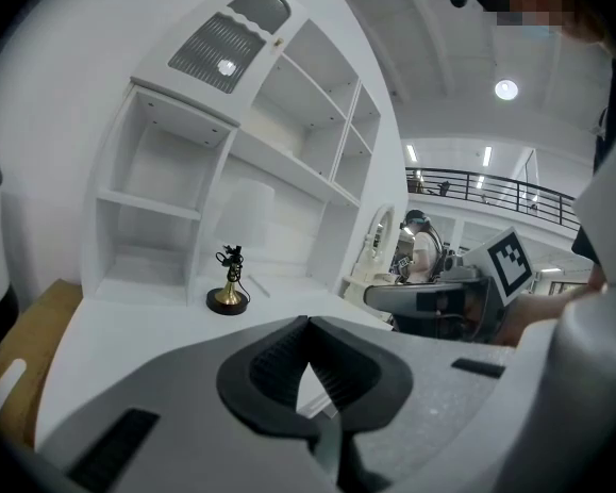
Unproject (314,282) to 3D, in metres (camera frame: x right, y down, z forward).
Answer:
(0.038, 0.217, 0.948)

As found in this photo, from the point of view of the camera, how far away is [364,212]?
1.36 meters

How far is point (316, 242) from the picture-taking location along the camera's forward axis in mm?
998

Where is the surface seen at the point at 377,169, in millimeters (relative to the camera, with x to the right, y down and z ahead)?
(646, -716, 1342)

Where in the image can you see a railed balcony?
(501, 189)

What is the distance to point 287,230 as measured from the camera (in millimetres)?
853

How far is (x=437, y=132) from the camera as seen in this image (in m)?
2.87

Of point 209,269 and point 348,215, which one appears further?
point 348,215

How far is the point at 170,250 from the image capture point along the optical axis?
497mm

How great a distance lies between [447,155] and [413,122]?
4.328ft

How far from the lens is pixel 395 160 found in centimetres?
159.3

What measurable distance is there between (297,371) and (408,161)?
5486mm

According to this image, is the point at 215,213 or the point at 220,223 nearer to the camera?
the point at 220,223

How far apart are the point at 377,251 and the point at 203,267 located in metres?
1.69

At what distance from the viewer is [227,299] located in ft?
1.46

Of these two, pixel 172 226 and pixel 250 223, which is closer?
pixel 250 223

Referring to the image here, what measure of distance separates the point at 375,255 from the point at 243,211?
5.175ft

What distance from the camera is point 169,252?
1.594 ft
